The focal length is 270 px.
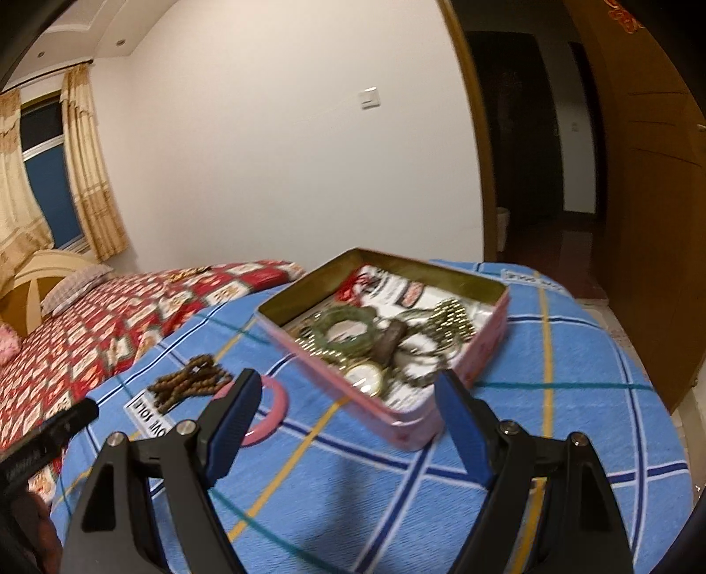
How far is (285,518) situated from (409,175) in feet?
4.097

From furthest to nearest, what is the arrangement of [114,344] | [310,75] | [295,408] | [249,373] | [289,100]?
[289,100], [310,75], [114,344], [295,408], [249,373]

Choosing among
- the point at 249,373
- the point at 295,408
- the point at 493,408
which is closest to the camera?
the point at 249,373

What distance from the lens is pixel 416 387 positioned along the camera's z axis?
190 mm

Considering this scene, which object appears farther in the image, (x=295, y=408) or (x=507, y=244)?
(x=507, y=244)

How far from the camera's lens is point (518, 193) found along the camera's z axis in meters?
2.099

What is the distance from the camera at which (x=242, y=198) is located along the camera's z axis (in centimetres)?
147.5

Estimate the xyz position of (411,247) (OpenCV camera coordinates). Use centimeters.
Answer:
(33.2, -27.1, 129.1)

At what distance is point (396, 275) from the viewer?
0.303 meters

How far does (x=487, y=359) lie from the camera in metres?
0.184

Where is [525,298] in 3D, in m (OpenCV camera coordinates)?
(0.184, -0.004, 0.231)

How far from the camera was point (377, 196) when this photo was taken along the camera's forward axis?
1210 millimetres

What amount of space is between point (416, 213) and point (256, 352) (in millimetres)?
1113

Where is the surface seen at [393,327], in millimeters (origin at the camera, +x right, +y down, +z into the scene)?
(39, 20, 209)

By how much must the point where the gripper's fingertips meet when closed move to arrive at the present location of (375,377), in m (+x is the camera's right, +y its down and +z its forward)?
(0.022, 0.020, 0.066)

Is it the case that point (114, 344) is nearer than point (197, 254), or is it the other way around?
point (114, 344)

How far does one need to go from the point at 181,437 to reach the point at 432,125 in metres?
1.254

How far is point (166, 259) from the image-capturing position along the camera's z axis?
1.946 meters

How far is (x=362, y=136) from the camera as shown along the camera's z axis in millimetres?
1069

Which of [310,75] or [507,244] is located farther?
[507,244]

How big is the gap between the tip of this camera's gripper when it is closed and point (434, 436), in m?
0.080

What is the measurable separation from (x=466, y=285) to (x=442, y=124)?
3.456 ft

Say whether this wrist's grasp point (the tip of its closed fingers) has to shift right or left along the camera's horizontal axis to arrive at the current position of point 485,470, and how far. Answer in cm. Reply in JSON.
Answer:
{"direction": "right", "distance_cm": 3.8}

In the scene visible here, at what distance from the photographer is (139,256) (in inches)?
69.46

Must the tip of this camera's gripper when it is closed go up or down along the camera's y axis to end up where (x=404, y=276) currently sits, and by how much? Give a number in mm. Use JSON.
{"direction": "up", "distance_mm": 65}

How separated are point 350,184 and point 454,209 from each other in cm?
50.7

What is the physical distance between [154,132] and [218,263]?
123.5cm
